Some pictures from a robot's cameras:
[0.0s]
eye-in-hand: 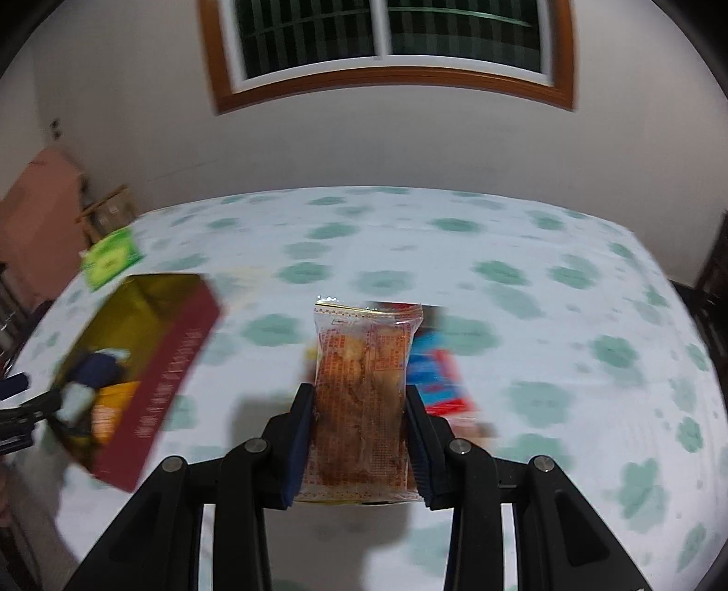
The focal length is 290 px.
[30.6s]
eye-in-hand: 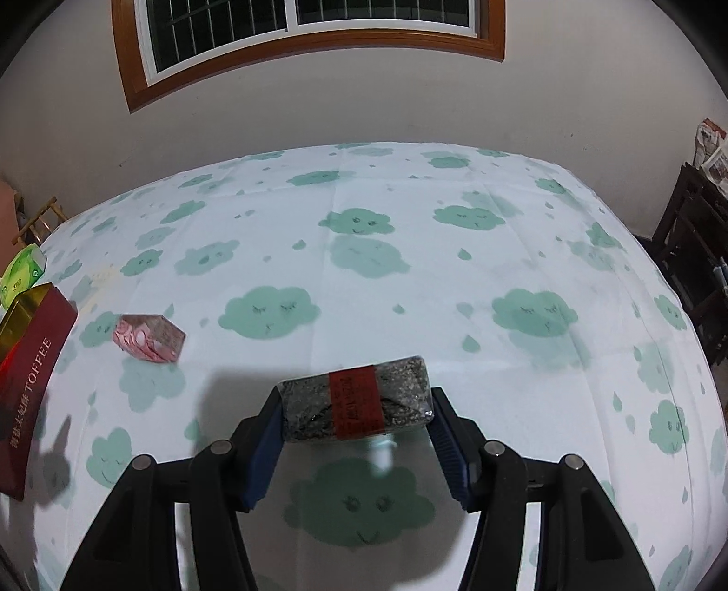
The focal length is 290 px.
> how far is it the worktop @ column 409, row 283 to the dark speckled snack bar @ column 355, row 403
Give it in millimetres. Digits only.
117
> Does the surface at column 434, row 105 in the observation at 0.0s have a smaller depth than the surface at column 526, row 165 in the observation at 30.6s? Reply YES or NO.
NO
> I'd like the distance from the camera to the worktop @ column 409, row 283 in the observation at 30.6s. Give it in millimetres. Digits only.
200
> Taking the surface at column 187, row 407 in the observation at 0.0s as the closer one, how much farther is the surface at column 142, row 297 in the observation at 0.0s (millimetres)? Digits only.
110
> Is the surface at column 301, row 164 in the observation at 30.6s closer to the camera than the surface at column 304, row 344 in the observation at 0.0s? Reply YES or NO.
NO
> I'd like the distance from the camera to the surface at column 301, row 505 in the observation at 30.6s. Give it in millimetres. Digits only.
104
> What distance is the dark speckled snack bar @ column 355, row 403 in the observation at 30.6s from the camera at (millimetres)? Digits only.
99
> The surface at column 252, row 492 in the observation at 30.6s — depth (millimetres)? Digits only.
60
